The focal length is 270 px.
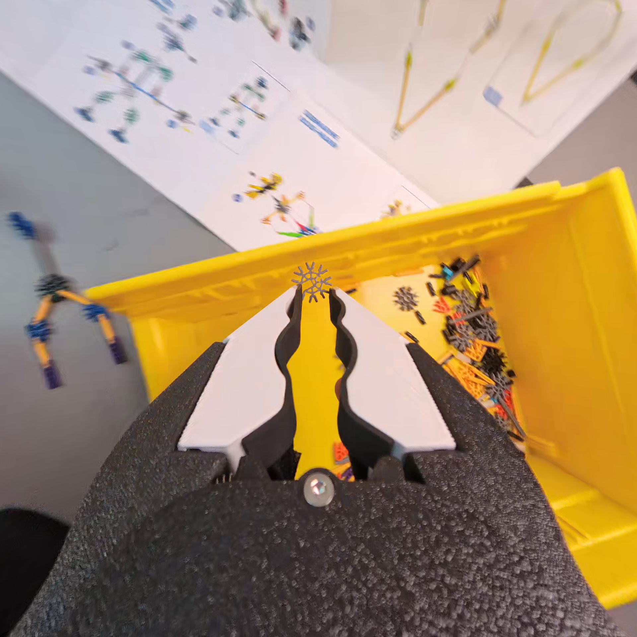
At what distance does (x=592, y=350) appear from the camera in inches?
6.80

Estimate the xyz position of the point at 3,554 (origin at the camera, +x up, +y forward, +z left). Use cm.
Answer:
(-17.1, 19.4, 22.9)

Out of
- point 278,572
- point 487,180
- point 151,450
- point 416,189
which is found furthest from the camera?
point 416,189

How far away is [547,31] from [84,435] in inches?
16.63

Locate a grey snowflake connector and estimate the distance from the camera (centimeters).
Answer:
[312, 281], 14.7 centimeters

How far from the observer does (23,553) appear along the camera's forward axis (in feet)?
0.642

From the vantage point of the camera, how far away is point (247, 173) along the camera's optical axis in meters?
0.232

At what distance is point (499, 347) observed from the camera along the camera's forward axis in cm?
23.4

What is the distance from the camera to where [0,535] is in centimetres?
19.6

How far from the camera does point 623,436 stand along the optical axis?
0.542ft

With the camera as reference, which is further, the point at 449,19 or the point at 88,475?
the point at 88,475

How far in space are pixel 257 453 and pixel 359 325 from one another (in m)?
0.059

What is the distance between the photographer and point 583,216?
160 millimetres

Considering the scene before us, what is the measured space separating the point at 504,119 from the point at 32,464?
17.56 inches

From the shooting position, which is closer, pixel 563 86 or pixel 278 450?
pixel 278 450

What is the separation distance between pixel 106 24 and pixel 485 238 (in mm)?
356

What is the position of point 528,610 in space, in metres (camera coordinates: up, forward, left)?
(-0.042, 0.039, -0.030)

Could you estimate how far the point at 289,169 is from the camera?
234 millimetres

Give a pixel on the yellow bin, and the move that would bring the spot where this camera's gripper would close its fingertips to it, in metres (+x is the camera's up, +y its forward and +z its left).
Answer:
(568,310), offset (-0.009, 0.028, -0.169)
